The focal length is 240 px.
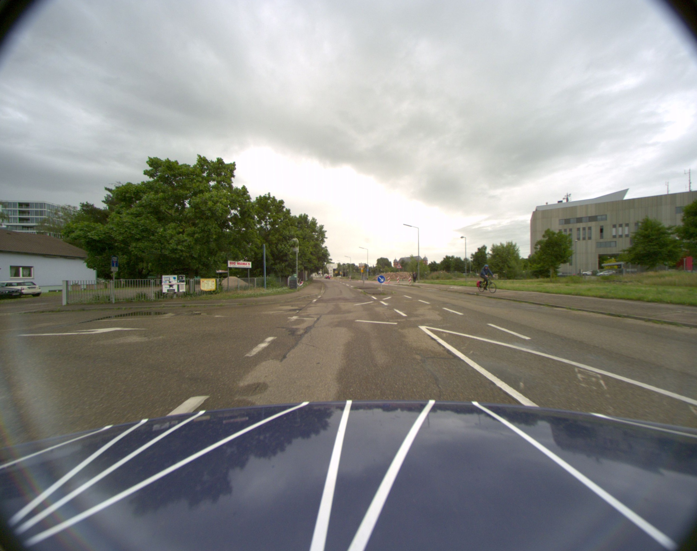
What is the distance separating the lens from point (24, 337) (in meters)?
7.32

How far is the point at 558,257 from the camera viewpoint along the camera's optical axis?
101ft

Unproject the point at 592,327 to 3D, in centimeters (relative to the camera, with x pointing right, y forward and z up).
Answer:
(686, 692, -138)

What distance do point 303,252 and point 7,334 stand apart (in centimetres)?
2580

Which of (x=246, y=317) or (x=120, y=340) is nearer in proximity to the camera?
(x=120, y=340)

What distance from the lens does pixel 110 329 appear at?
26.7 feet

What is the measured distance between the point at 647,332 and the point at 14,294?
35.7 meters

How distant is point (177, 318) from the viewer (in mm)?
10034

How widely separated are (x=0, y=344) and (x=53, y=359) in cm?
334

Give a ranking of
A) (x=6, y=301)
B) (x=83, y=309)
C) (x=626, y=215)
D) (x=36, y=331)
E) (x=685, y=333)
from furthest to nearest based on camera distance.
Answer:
(x=626, y=215) > (x=6, y=301) > (x=83, y=309) > (x=36, y=331) > (x=685, y=333)

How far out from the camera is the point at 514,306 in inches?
459

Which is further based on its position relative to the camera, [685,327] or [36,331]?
[36,331]

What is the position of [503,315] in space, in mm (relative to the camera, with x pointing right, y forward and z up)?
(5737, 9159, -1385)

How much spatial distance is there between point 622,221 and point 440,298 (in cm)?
10029

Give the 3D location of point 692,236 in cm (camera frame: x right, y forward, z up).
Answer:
(2568, 1835, 316)

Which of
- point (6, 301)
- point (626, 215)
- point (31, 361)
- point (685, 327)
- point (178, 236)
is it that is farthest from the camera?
point (626, 215)

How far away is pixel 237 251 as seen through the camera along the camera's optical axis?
18.8 m

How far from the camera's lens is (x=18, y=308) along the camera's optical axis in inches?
589

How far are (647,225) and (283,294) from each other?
163ft

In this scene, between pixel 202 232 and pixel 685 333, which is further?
pixel 202 232

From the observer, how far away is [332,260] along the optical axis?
51166mm

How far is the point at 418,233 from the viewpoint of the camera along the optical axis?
121ft

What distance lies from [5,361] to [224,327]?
14.2ft
